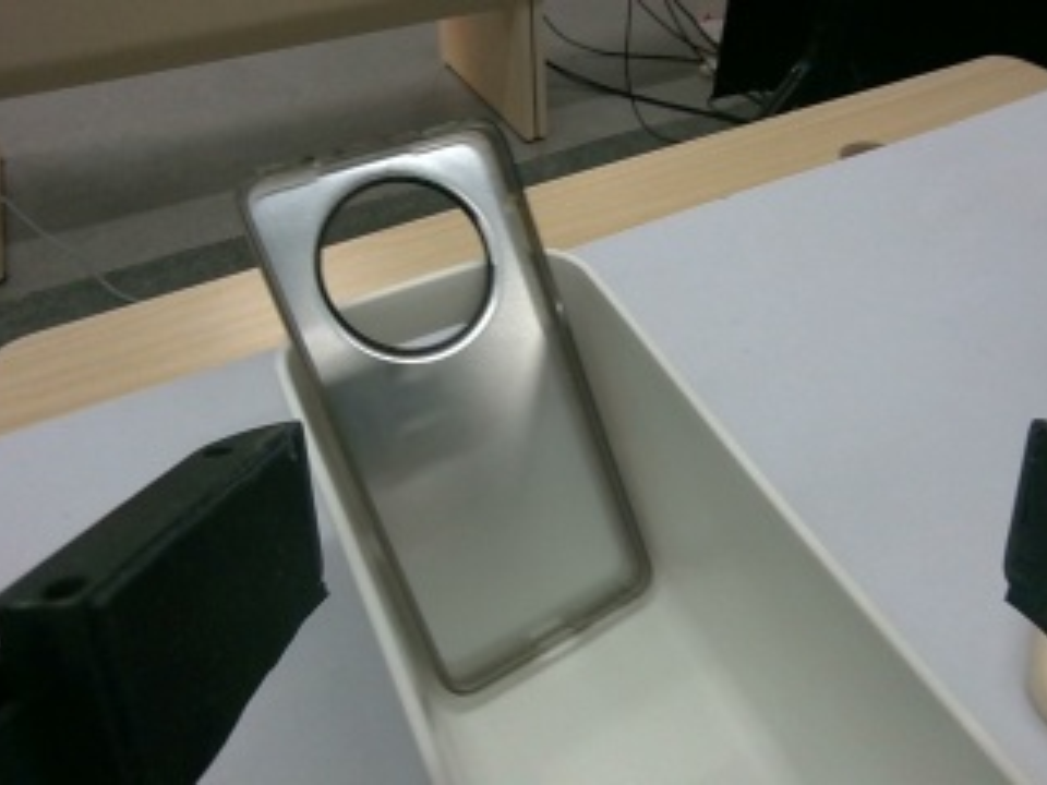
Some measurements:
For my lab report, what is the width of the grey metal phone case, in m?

0.077

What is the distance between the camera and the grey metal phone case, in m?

0.223

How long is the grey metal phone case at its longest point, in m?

0.164

